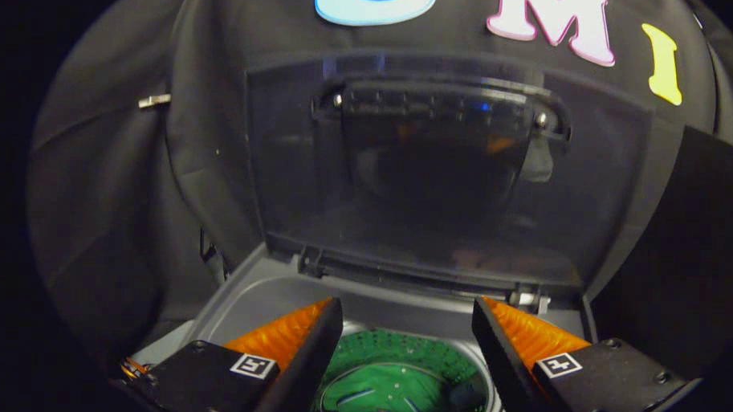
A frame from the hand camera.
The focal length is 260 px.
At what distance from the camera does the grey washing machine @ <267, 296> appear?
24.5 cm.
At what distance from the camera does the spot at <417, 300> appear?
23.4 cm.
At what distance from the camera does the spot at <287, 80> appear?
19.9 cm.
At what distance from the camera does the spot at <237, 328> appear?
20.8 cm.
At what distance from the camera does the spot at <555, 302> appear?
19.7 cm.
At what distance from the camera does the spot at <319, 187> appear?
23.4 cm.
